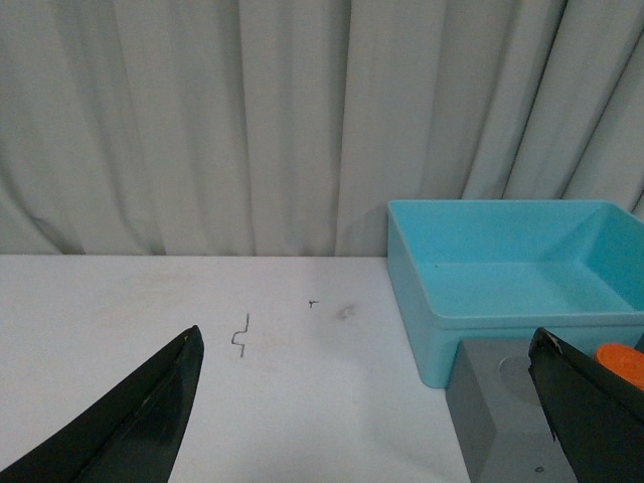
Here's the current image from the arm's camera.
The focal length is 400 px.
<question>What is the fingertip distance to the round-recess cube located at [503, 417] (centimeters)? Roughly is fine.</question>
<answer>24 cm</answer>
